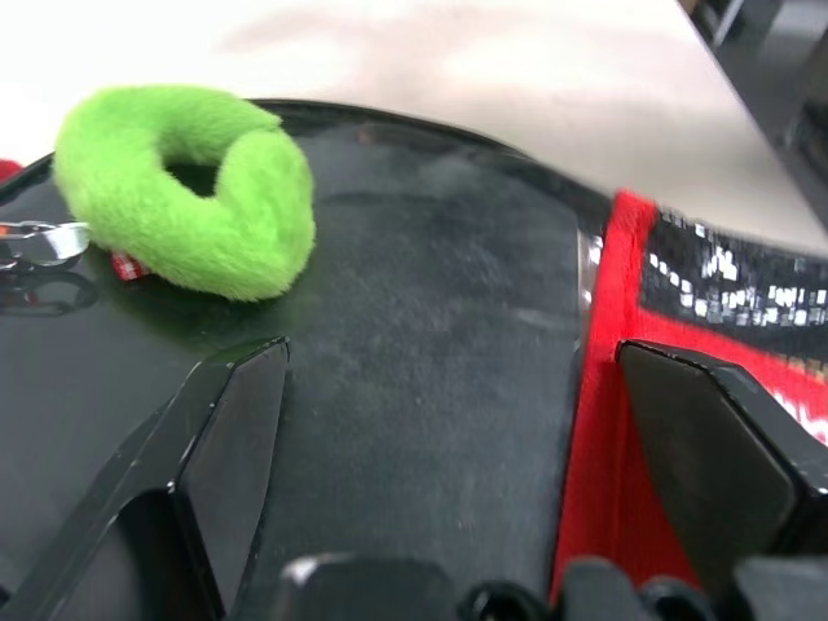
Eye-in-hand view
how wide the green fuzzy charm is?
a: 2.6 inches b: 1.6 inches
a
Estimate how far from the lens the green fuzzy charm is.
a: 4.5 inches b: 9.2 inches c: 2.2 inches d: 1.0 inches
a
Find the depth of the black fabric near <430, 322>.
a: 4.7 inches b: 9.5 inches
a
